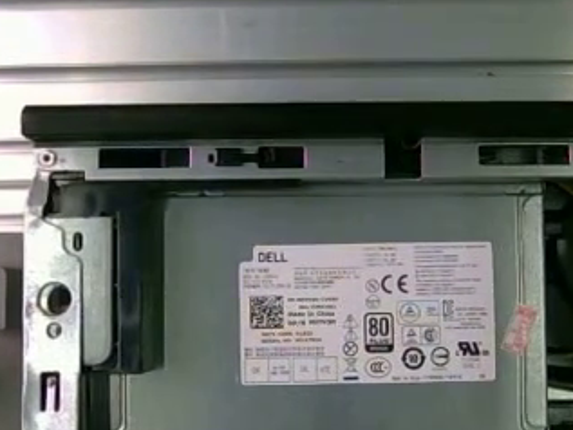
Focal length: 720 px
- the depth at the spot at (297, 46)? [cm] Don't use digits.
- Thirty-nine centimetres
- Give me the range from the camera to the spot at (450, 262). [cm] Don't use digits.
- Twenty-two centimetres
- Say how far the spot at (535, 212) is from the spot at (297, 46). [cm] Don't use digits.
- Twenty-one centimetres
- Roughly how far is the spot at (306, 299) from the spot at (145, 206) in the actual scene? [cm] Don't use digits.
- Six centimetres
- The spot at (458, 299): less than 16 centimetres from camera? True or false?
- False
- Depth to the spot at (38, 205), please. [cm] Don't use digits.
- Twenty-one centimetres
